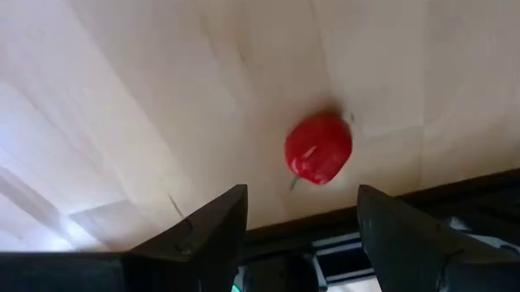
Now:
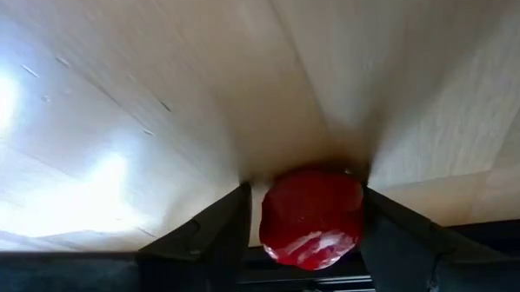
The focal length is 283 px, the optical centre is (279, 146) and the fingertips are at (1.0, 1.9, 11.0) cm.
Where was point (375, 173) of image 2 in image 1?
[357, 124]
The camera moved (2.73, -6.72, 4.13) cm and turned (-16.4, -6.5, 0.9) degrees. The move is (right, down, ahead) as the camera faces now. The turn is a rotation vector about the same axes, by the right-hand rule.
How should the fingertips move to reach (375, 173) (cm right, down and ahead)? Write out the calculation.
Match in image 1: (357, 124)
Lens distortion: small
Corrected for the turn = (357, 124) rotated by (16.4, 6.5, -0.9) degrees = (399, 34)
Shift in y = 34 - 173 = -139 px
Pixels from centre = 34 - 146 = -112 px
Depth = (focal length * move down - pixels from centre * move ahead) / shift = (283 * (-6.72) - (-112) * 4.13) / (-139) = (-1901.76 - (-462.56)) / (-139) = -1439.2 / (-139) = 10.4 cm
Right of the camera = (x - centre x) * depth / focal length = (375 - 279) * 10.4 / 283 = 3.5 cm
Down from the camera = (y - centre y) * depth / focal length = (173 - 146) * 10.4 / 283 = 1.0 cm
From the fingertips = (right, down, depth) - fingertips = (3.5, 1.0, 10.4) - (1.0, 1.9, 11.0) = (2.5, -0.9, -0.6) cm
Between the fingers? maybe
